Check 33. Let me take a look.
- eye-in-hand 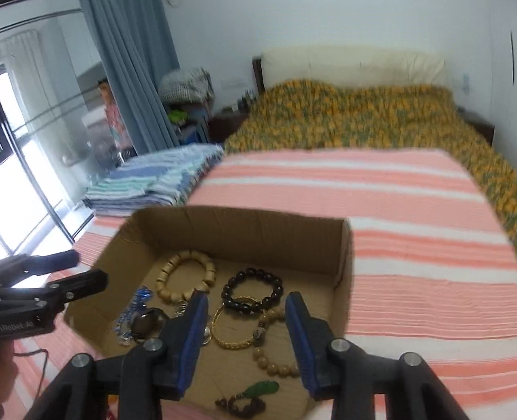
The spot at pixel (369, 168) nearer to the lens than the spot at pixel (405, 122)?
yes
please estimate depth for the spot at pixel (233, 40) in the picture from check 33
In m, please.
2.0 meters
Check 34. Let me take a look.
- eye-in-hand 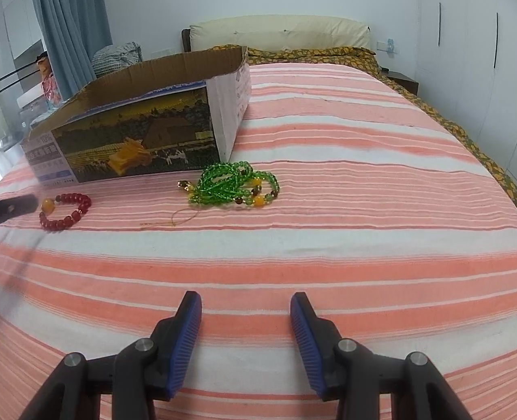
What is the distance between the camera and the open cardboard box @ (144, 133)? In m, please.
0.2 meters
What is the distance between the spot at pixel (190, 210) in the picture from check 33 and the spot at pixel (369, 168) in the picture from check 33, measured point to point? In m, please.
0.4 meters
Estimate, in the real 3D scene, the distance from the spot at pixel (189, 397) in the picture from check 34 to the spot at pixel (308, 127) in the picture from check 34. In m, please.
0.3 meters
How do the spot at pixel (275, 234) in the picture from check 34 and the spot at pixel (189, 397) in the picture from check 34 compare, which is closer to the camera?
the spot at pixel (189, 397) in the picture from check 34
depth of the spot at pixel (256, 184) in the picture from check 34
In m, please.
0.2 meters
